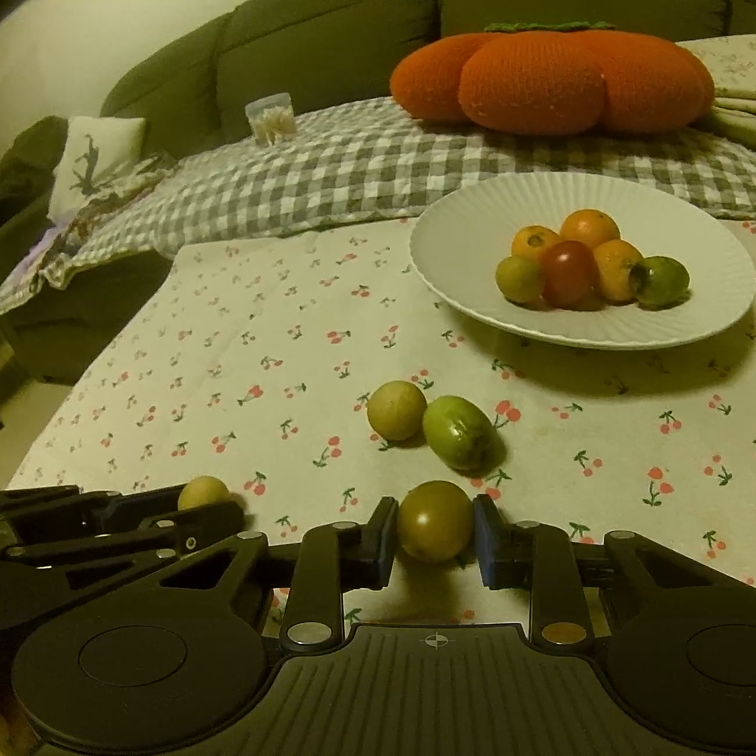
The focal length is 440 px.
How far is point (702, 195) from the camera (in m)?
0.287
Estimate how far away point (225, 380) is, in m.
0.258
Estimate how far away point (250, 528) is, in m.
0.181
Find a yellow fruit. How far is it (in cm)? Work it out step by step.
Location: (397, 410)
Edges: (389, 441), (401, 380)
Size in pixels = √((401 - 389)² + (441 - 380)²) = 62 px
Physical size ≈ 2.7 cm
Depth = focal length × physical size / size in pixels = 440 × 2.7 / 62 = 19.2 cm
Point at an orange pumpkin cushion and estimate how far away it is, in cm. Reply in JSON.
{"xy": [554, 82], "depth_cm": 27.3}
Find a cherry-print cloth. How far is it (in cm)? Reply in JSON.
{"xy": [670, 466], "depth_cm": 16.4}
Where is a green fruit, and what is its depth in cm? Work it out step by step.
Location: (458, 432)
Edges: (423, 415), (491, 451)
Size in pixels = √((491 - 423)² + (451 - 415)²) = 77 px
Physical size ≈ 3.2 cm
Depth = focal length × physical size / size in pixels = 440 × 3.2 / 77 = 18.3 cm
